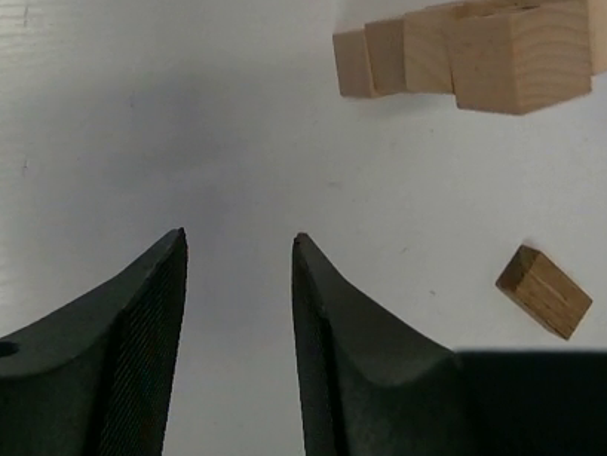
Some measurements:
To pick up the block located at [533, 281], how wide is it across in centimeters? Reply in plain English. The true width of the block located at [533, 281] is 3.1 centimeters.
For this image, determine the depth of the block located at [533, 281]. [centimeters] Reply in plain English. The camera's distance to the block located at [533, 281] comes out to 32.7 centimeters.
